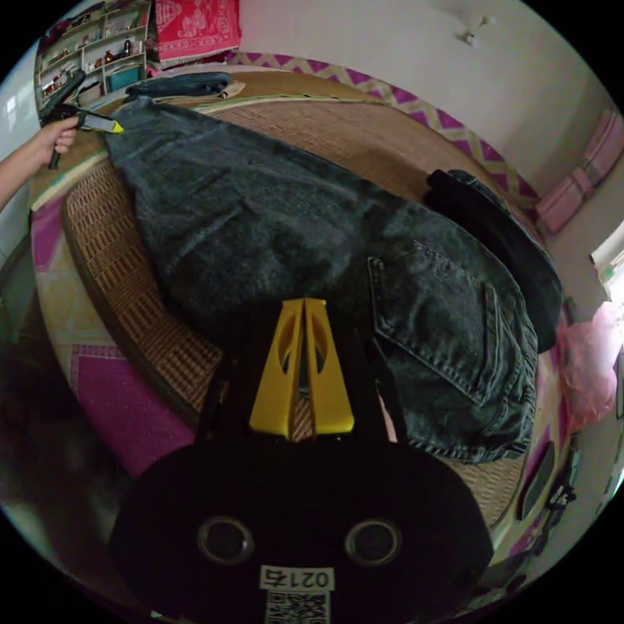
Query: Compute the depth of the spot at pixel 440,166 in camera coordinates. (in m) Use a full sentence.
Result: From the viewpoint of this photo, the spot at pixel 440,166 is 0.560 m away.
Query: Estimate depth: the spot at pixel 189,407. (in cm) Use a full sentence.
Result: The estimated depth of the spot at pixel 189,407 from the camera is 14.0 cm.
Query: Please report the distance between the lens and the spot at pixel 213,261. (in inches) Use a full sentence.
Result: In this image, the depth of the spot at pixel 213,261 is roughly 6.8 in.
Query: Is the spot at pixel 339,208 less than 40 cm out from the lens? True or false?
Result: true
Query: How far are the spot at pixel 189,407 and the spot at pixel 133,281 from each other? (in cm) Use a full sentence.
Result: Taking depth into account, the spot at pixel 189,407 and the spot at pixel 133,281 are 13.6 cm apart.
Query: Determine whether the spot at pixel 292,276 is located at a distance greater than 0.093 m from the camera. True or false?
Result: true
